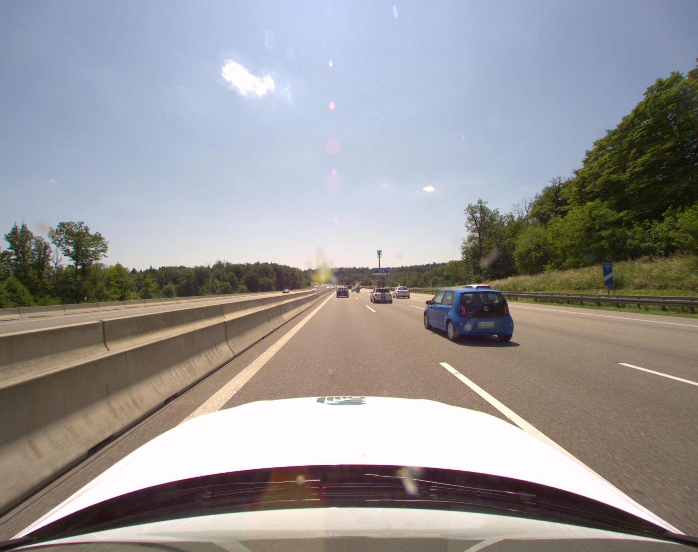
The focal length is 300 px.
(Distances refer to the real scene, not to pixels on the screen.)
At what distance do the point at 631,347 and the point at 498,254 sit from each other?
63.5 m

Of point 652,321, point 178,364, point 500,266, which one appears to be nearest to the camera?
point 178,364

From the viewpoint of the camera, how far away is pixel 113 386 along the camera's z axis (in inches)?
122

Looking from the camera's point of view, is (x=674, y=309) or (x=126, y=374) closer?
(x=126, y=374)

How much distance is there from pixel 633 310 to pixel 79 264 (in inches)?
3602

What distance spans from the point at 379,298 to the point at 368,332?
51.3 ft

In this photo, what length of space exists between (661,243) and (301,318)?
2925 centimetres

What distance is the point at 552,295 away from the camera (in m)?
26.0

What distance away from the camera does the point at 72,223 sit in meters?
60.4

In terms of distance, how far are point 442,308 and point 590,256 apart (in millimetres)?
30661

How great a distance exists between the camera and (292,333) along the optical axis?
9766 mm

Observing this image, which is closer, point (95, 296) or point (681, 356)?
point (681, 356)

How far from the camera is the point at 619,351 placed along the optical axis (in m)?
7.11

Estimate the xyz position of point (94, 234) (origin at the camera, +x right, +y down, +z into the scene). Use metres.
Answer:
(-55.17, -8.75, 62.40)

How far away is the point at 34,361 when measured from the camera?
4409 mm

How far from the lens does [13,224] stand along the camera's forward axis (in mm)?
54994

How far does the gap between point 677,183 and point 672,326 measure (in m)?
20.2

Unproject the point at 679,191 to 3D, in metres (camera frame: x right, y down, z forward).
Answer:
(27.23, -6.84, 26.08)

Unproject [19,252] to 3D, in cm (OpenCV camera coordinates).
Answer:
(-5844, -408, 5051)

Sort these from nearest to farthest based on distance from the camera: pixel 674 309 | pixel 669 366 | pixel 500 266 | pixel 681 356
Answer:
pixel 669 366
pixel 681 356
pixel 674 309
pixel 500 266

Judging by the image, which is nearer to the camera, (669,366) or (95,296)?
(669,366)

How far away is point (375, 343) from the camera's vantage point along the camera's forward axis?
7.98 meters

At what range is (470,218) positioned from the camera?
268ft
